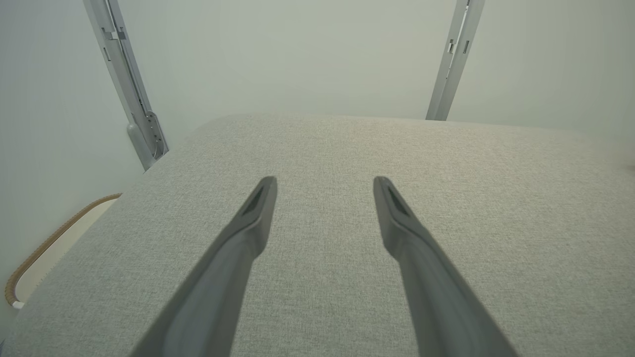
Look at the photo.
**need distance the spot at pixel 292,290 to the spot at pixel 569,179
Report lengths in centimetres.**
40.4 centimetres.

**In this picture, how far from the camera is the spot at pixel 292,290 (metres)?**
0.208 metres.

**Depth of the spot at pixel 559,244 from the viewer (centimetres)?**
23.9 centimetres.

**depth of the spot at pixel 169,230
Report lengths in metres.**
0.253 metres.

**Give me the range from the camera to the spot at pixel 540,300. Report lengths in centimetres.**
20.0 centimetres.

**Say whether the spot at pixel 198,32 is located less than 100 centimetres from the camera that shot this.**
Yep.

